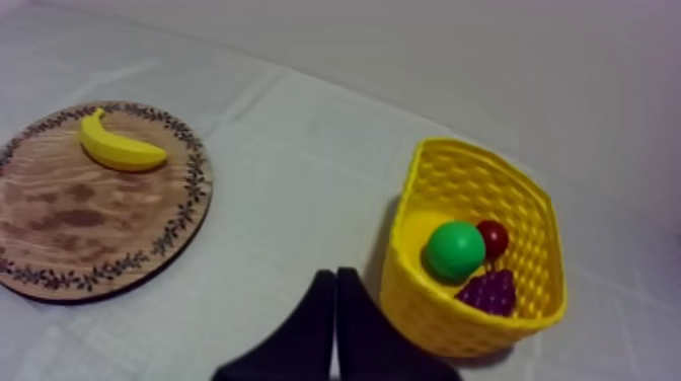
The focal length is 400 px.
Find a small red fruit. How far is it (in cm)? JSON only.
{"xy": [493, 238], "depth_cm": 42.9}
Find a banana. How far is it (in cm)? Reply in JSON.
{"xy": [120, 148], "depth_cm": 37.8}
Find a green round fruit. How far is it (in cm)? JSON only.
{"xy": [455, 249], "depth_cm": 39.4}
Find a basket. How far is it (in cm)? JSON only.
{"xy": [426, 305], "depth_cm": 29.1}
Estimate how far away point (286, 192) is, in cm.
44.9
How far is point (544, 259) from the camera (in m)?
0.37
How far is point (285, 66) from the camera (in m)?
0.65
